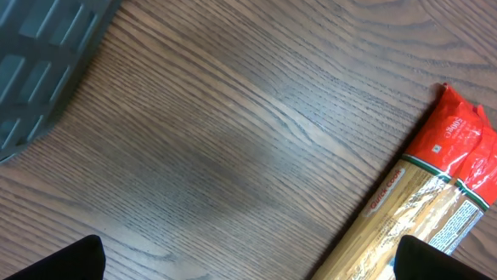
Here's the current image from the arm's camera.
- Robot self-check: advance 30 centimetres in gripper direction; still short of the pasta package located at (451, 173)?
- no
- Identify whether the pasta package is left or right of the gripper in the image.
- right
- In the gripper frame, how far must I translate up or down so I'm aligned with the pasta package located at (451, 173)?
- 3.8 centimetres down
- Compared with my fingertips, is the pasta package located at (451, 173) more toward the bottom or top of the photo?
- top
